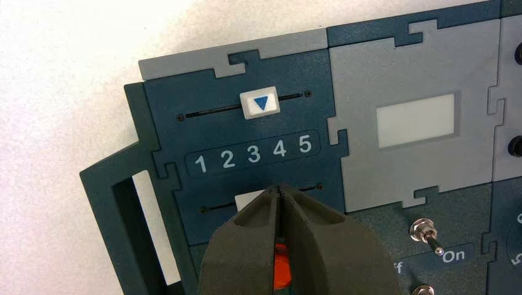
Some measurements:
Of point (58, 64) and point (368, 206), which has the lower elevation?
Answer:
point (58, 64)
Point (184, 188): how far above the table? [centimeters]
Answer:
8.7cm
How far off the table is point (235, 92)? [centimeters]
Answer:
8.6cm
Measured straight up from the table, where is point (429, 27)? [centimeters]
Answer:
8.6cm
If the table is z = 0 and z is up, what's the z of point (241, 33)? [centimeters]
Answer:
0.0cm
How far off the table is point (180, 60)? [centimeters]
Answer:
8.7cm
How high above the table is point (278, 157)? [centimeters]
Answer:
8.7cm
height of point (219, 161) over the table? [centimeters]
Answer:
8.7cm
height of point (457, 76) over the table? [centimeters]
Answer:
8.6cm
